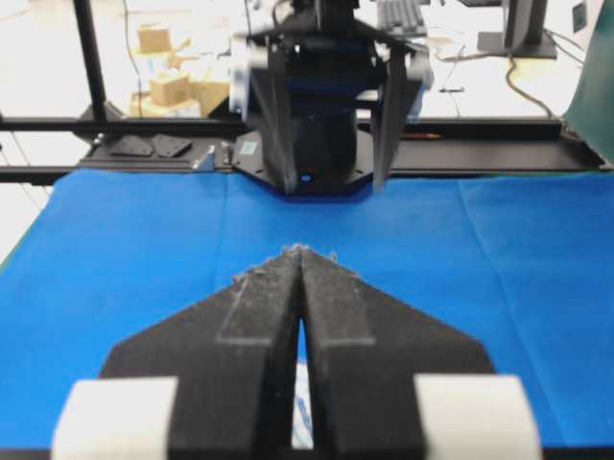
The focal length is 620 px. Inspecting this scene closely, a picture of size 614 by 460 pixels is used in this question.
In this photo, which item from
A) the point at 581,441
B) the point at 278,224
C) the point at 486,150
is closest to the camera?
the point at 581,441

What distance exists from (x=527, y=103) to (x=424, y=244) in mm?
589

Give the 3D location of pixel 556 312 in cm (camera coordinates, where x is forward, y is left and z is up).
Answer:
(60.2, -24.5, -7.0)

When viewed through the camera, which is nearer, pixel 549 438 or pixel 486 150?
pixel 549 438

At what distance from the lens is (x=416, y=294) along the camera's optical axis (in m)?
0.623

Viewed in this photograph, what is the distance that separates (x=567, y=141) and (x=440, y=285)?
0.469 metres

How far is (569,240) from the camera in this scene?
71.4 cm

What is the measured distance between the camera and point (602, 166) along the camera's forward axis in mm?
892

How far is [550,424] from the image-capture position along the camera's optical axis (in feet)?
1.592

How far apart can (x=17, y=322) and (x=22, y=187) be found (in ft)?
1.083

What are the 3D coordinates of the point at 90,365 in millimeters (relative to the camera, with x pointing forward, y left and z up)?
(530, 181, -107)

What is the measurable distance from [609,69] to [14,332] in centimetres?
81.8

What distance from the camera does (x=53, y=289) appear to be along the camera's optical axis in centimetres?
62.1

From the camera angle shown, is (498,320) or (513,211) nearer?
(498,320)

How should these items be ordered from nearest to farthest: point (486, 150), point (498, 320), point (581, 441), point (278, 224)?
1. point (581, 441)
2. point (498, 320)
3. point (278, 224)
4. point (486, 150)

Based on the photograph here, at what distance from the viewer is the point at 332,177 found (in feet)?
2.657

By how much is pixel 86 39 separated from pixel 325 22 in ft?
1.982

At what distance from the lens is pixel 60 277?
0.638 m

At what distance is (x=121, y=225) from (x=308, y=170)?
0.250 m

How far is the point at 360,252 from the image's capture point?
68.6cm

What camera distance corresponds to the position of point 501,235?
0.720 meters

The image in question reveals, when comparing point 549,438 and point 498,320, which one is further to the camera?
point 498,320

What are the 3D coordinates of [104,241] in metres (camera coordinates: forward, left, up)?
(0.697, 0.223, -0.001)
